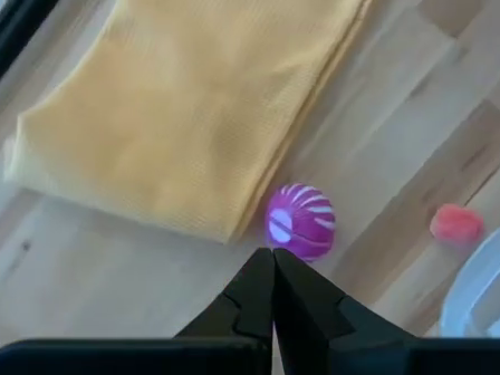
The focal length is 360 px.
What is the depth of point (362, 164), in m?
0.254
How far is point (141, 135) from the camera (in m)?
0.251
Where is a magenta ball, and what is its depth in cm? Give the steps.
Location: (300, 219)
Opposite edges: (268, 204), (334, 236)
Apparent span = sqrt((334 - 268)^2 + (236 - 204)^2) = 73 px
Physical span: about 5.0 cm
Depth = focal length * physical span / apparent span = 360 * 5.0 / 73 = 24.7 cm
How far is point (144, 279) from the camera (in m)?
0.280
